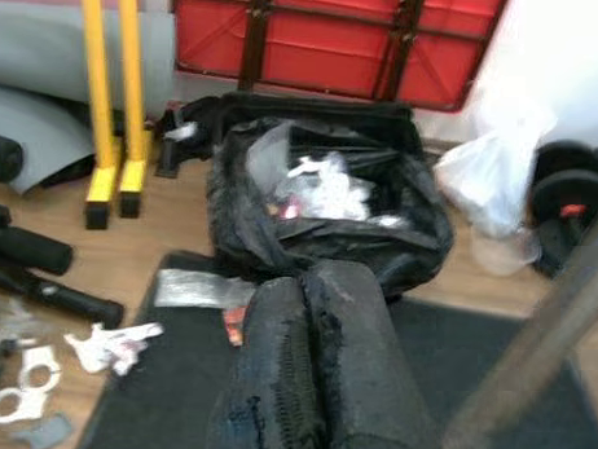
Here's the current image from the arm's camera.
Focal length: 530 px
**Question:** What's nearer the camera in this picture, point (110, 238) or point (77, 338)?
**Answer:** It looks like point (77, 338) is nearer.

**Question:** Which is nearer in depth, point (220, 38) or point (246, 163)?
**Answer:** Point (246, 163) is in front.

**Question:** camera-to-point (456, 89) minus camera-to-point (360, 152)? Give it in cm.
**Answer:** The gap is 27.1 cm.

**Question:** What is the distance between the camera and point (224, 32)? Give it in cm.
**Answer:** Around 133.8 cm.

